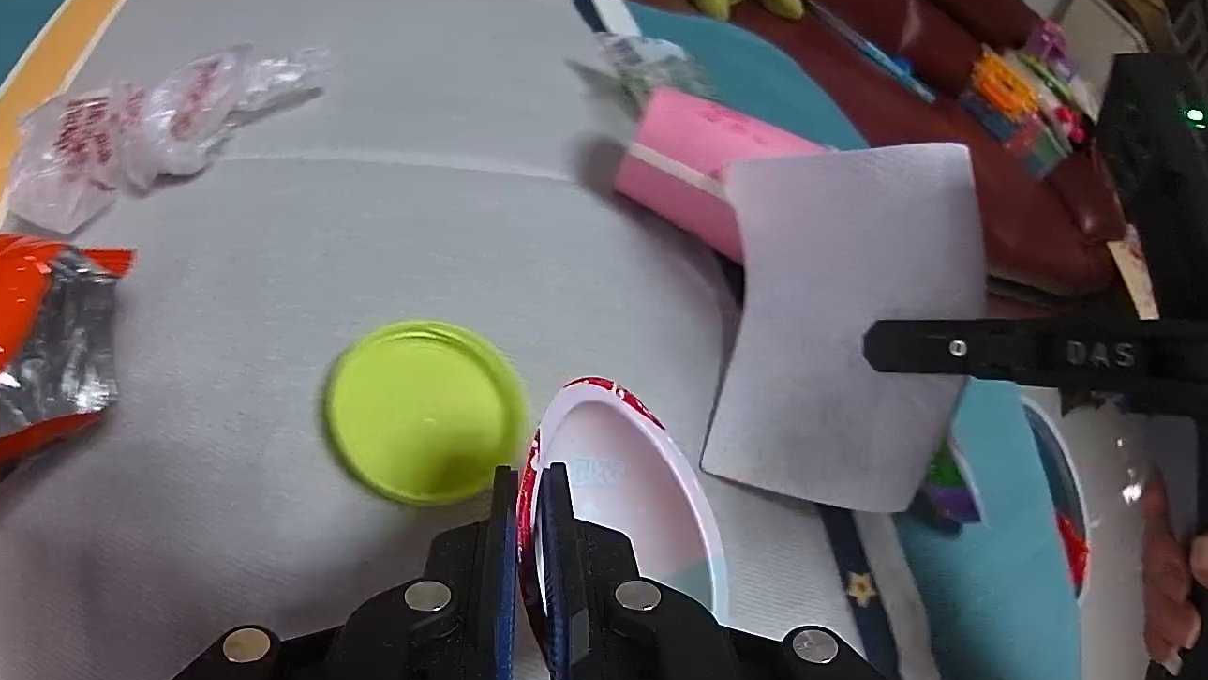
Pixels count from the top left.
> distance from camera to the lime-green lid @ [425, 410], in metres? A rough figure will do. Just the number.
0.17
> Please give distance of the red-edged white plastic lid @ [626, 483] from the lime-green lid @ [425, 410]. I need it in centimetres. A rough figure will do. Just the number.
6
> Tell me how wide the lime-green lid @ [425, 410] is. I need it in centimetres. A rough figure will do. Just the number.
6
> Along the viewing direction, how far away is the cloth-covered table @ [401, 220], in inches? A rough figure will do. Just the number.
8
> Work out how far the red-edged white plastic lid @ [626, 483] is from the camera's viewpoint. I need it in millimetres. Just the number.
138
